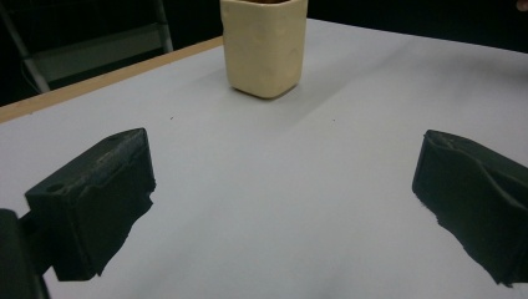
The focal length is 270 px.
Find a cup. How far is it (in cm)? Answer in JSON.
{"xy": [264, 44], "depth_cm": 29.3}
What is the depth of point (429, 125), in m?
0.30
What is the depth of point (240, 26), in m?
0.29
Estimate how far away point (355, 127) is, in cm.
29.3
